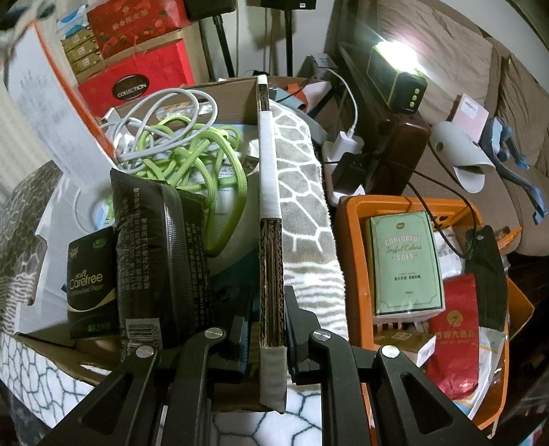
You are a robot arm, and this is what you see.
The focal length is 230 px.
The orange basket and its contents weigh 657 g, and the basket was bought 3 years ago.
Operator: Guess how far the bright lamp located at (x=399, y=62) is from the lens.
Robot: 26.6 cm
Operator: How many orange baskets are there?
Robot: There is one orange basket.
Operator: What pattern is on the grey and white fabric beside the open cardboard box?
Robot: It has a net-like pattern of pale lines around grey patches.
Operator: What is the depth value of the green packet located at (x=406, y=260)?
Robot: 22.0 cm
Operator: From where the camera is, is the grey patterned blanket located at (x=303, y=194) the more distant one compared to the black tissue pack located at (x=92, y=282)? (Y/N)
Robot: Y
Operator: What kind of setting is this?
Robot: It is a cluttered indoor space with a brown sofa and boxes of household items.
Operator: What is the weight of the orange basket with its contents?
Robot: 657 g
